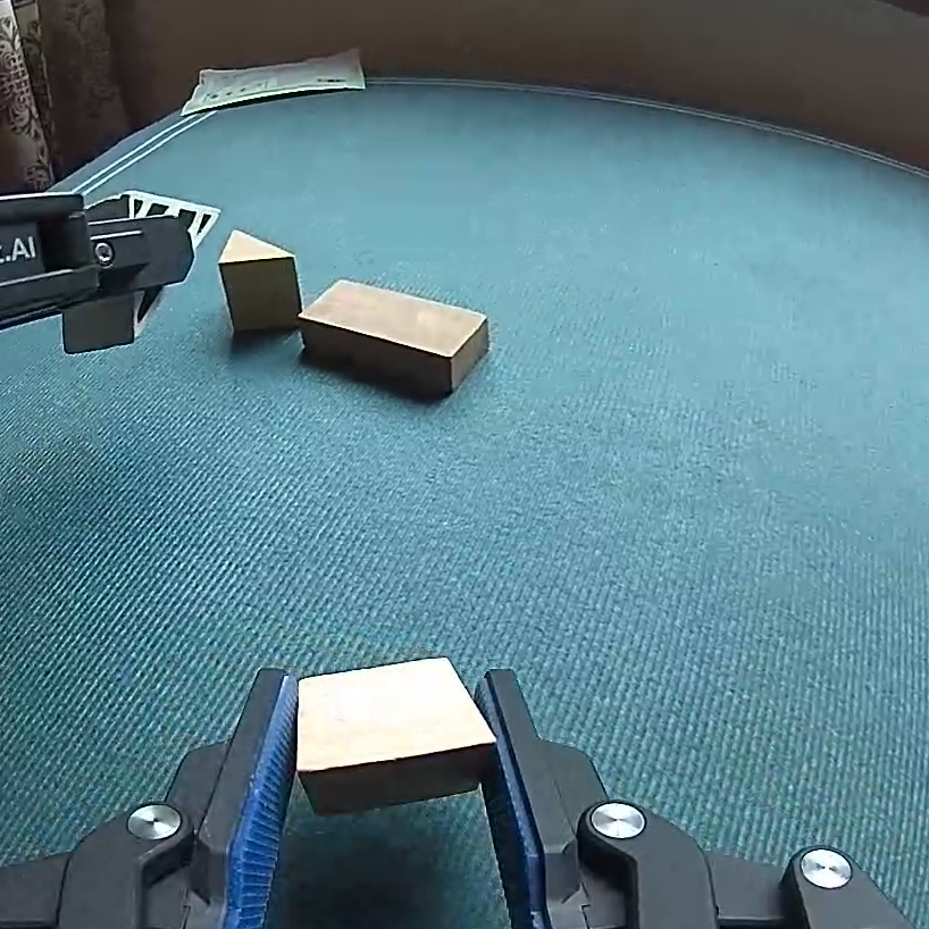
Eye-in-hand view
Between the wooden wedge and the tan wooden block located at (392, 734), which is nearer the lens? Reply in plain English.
The tan wooden block, I think.
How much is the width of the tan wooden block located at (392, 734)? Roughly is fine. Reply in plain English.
Close to 3cm.
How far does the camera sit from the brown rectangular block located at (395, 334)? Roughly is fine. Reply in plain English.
Depth: 22cm.
